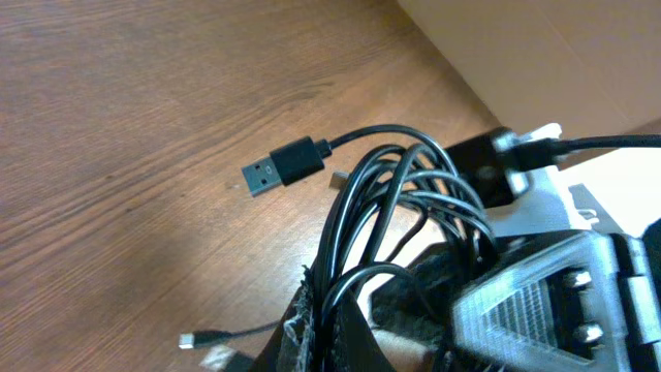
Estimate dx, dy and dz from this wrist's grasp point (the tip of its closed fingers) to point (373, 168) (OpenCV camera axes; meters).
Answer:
(0.015, -0.040, 0.019)

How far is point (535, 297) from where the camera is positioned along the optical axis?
0.130 metres

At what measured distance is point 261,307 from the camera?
11.46 inches

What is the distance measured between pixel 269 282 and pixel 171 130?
170 mm

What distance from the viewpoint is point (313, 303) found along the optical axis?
0.277 feet

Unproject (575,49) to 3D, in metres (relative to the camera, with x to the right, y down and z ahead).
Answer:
(0.446, -0.252, 0.605)

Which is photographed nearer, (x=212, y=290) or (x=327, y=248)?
(x=327, y=248)

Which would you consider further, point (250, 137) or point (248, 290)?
point (250, 137)

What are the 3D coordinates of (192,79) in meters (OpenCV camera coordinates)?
(-0.147, -0.115, 0.354)

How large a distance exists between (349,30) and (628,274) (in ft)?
1.746

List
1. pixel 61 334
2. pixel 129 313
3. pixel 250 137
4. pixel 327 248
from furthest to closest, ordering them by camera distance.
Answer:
1. pixel 250 137
2. pixel 129 313
3. pixel 61 334
4. pixel 327 248

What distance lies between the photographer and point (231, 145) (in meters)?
0.346

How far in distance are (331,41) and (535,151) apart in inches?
16.34

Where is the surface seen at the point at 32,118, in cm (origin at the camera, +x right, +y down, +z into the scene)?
(-23.3, -5.4, 25.9)

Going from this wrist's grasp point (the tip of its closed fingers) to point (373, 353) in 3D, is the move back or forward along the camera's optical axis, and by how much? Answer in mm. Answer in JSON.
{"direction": "back", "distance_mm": 35}

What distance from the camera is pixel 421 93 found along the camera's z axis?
23.94 inches

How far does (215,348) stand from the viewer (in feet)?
0.848

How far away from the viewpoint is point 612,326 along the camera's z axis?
0.127 m

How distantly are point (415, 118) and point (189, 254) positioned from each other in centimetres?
41.9

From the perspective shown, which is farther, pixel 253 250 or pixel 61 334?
pixel 253 250

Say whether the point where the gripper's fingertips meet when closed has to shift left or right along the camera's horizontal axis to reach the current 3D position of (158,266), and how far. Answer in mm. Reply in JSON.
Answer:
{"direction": "left", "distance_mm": 135}

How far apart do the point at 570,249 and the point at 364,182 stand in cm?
9.2

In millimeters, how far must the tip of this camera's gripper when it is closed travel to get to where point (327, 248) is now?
16

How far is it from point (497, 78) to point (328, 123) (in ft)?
1.519

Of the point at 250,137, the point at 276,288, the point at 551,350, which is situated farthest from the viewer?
the point at 250,137

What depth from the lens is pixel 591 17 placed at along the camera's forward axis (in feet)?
1.873

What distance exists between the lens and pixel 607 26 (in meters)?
0.565
